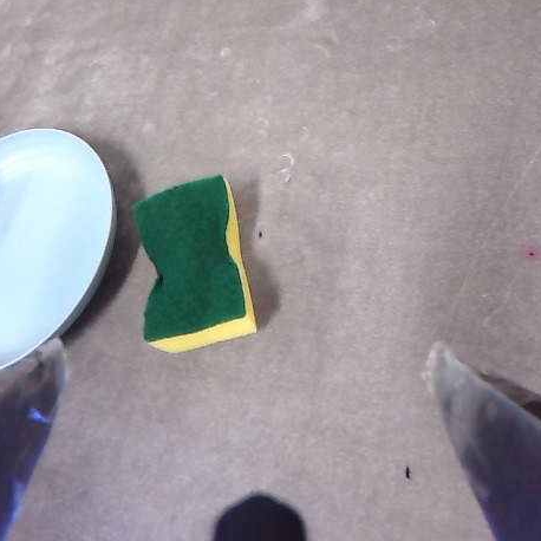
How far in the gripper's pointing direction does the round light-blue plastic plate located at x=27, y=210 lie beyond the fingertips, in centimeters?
approx. 30.0 cm
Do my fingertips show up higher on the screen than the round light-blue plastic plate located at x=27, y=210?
no
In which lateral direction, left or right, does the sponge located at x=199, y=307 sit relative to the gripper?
left
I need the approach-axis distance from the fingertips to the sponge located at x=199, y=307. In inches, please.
approx. 6.5 in
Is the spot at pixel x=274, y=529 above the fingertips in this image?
no
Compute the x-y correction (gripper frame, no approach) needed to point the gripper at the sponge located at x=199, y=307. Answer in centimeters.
left 3.0 cm / down 6.9 cm
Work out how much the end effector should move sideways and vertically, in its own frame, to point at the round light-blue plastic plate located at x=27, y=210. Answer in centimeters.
left 18.0 cm / down 5.0 cm
